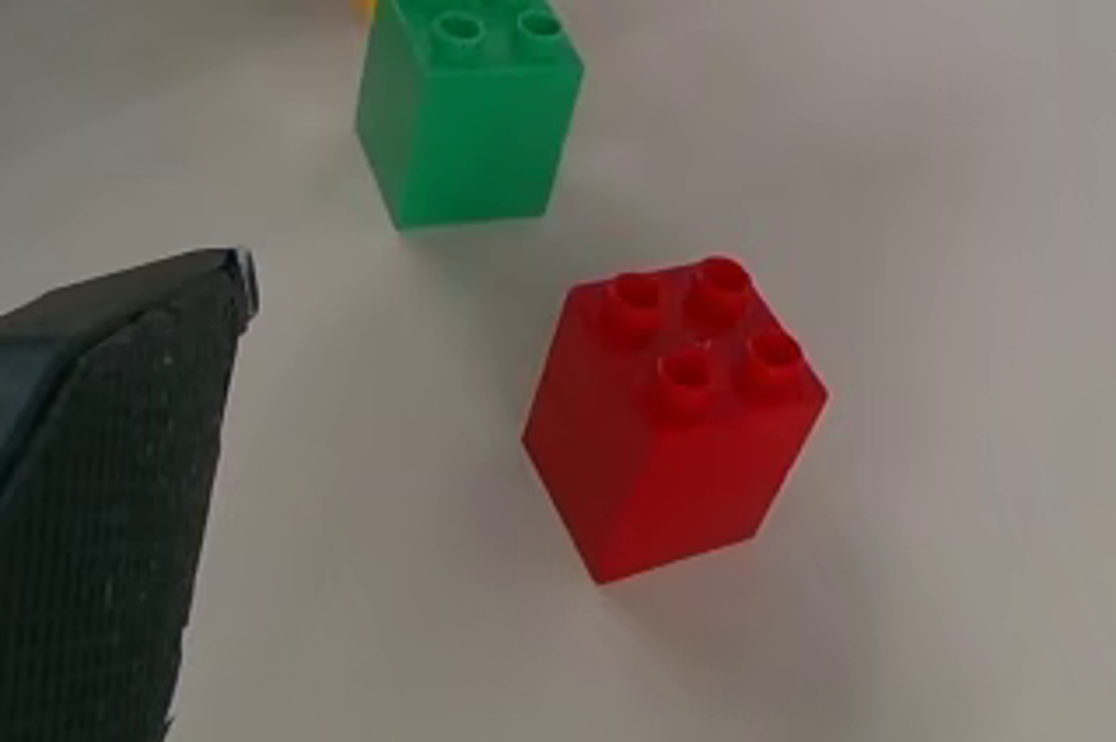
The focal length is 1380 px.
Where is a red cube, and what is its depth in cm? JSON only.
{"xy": [676, 407], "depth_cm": 19.9}
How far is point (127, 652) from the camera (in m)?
0.077
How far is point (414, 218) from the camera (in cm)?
26.5
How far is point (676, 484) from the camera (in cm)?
20.7
